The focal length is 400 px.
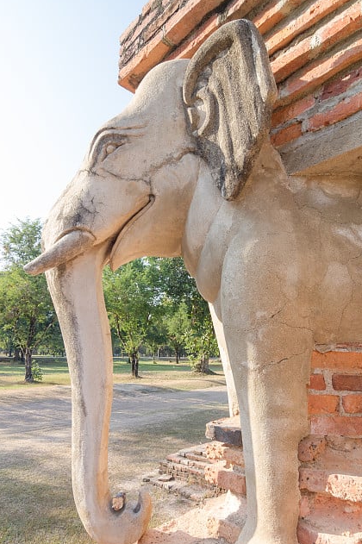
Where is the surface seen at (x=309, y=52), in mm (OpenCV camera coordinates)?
(502, -852, 1583)

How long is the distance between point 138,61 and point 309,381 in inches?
76.3

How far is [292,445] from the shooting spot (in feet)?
4.61

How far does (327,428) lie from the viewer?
1466 millimetres

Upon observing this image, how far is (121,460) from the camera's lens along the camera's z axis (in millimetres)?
5516

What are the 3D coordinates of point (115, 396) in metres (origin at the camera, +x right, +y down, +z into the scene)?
(-2.19, 4.20, 13.22)

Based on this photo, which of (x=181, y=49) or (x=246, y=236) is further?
(x=181, y=49)

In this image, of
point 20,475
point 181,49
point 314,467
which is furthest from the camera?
point 20,475

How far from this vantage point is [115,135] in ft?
5.66

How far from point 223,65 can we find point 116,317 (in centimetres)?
1976

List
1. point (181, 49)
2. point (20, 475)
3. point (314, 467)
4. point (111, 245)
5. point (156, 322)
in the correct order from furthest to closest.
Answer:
point (156, 322), point (20, 475), point (181, 49), point (111, 245), point (314, 467)

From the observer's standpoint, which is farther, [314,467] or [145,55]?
[145,55]

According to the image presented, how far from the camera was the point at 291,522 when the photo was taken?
1.36 metres

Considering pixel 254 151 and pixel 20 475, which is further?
pixel 20 475

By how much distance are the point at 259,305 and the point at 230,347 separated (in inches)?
8.4

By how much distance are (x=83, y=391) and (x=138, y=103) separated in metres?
1.27

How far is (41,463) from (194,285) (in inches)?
402

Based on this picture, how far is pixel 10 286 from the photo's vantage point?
61.8ft

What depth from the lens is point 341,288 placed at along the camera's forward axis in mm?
1497

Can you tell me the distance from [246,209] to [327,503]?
113 cm

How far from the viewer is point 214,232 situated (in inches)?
63.7

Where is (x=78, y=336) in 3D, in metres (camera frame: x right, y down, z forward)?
(-0.43, 0.27, 1.64)

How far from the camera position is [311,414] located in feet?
4.85
